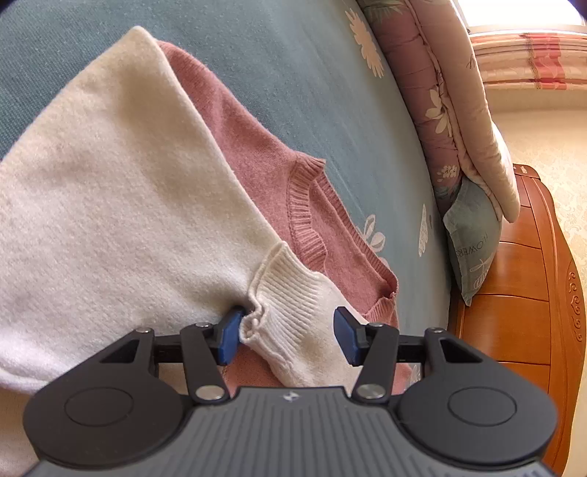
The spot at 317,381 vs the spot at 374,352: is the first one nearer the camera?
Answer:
no
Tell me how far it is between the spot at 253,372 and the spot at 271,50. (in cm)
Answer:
about 23.6 cm
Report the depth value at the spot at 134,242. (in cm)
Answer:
about 10.1 cm
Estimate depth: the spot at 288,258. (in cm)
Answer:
about 17.3 cm
